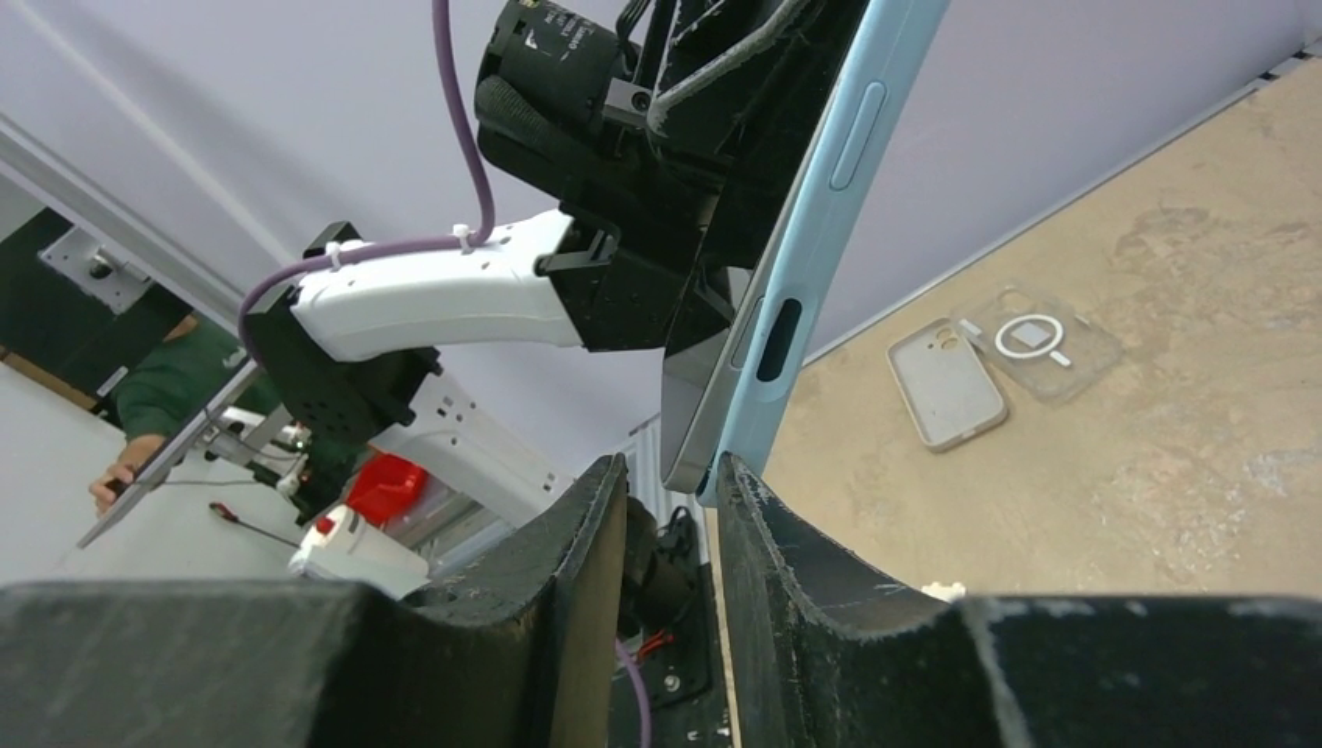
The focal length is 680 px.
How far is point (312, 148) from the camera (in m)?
0.770
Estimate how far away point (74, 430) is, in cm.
240.7
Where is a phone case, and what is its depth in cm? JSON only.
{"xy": [948, 388], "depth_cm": 62.5}
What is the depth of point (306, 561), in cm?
83.6
